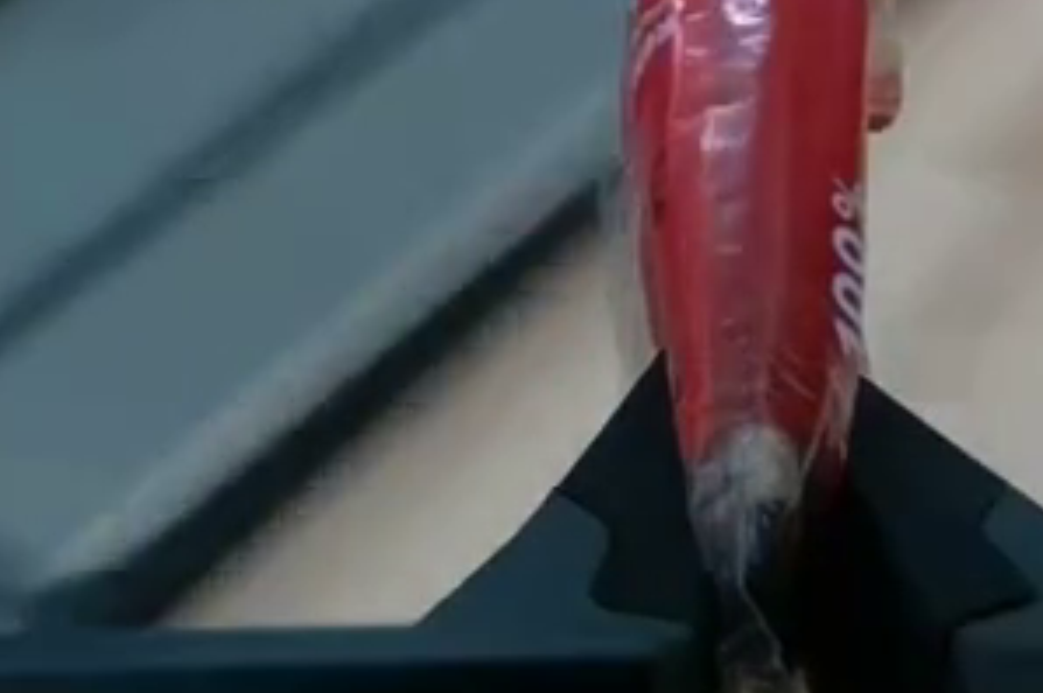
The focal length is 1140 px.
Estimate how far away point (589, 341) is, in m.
0.353
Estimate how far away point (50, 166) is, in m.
1.866
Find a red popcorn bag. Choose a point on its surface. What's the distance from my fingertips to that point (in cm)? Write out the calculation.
Where the fingertips would meet: pixel (746, 400), depth ≈ 11.0 cm
Red popcorn bag: pixel (764, 75), depth ≈ 8.0 cm
Ahead = object depth - fingertip depth = 8.0 - 11.0 = -3.0 cm
Right of the fingertips ≈ -0.1 cm
Down from the fingertips ≈ -2.8 cm
Total distance = √(ahead² + right² + down²) = √((-3.0)² + (-0.1)² + (-2.8)²) = 4.1 cm
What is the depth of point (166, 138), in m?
1.858
